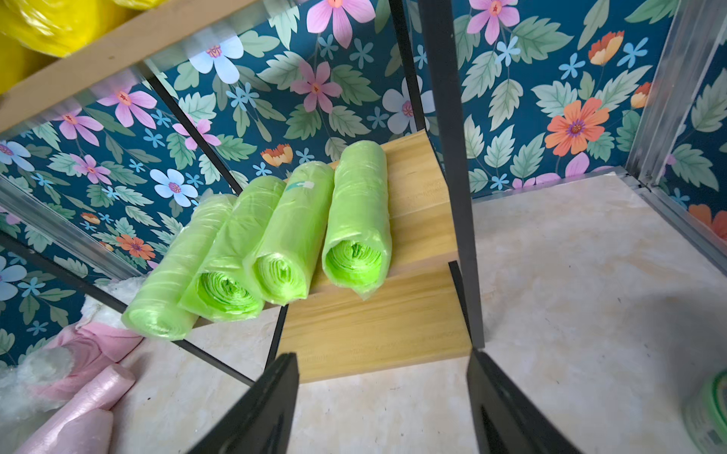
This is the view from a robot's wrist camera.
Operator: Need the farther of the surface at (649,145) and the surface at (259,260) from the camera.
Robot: the surface at (649,145)
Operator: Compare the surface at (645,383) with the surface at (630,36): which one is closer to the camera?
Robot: the surface at (645,383)
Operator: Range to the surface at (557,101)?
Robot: approximately 38.4 cm
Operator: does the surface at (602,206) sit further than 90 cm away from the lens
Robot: no
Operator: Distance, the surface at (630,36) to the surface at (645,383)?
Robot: approximately 38.6 cm
